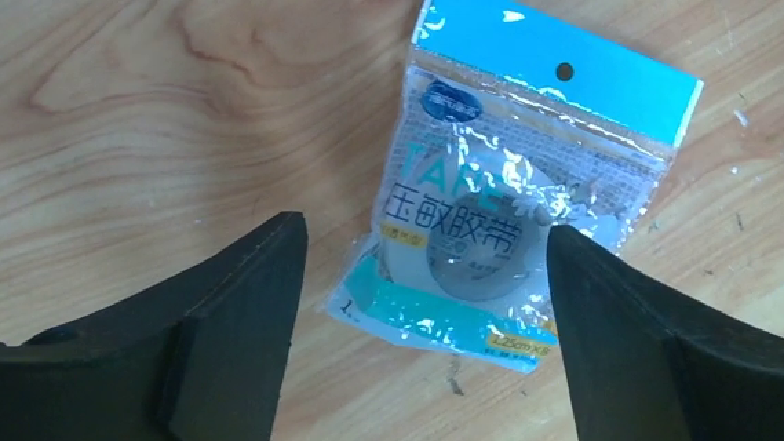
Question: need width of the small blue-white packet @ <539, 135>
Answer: 6.8 cm

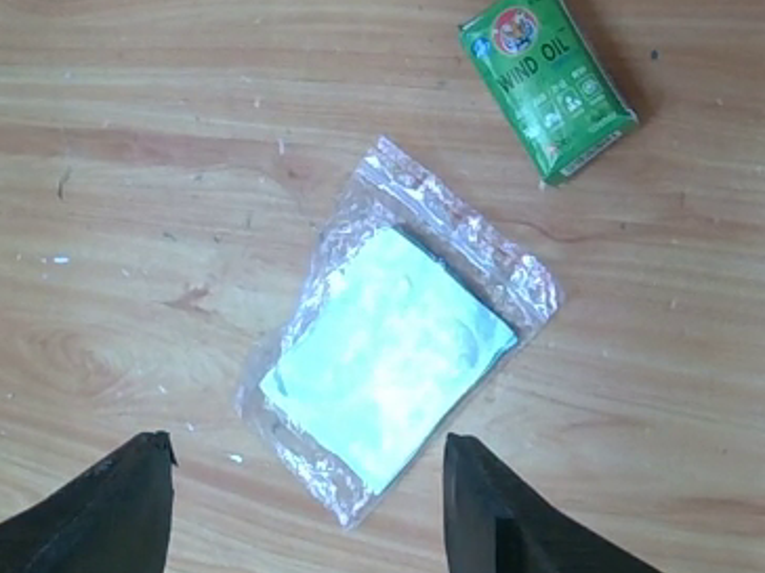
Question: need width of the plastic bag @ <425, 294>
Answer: 7.6 cm

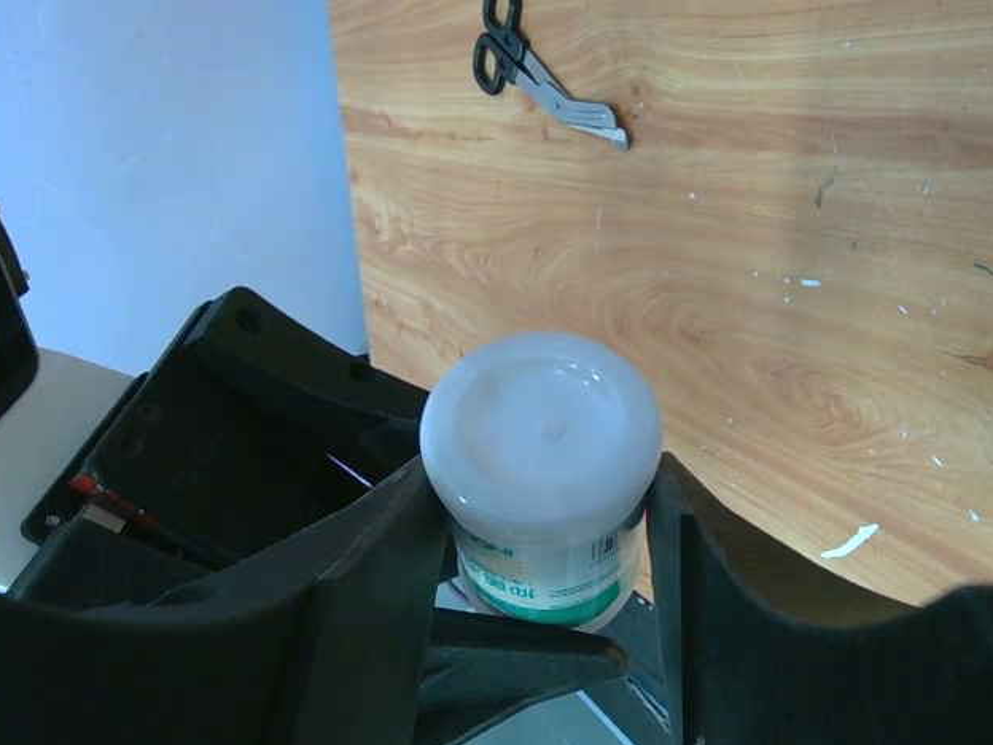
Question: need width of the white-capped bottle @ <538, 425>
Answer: 4.1 cm

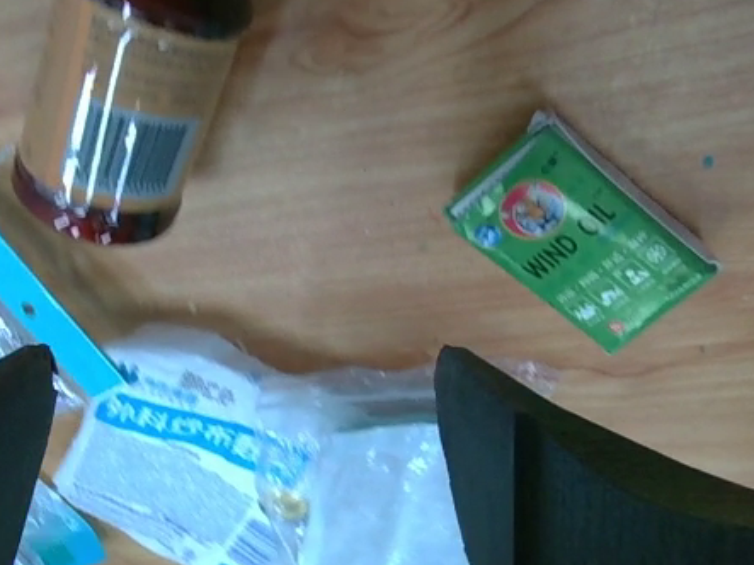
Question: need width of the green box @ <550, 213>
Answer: 3.5 cm

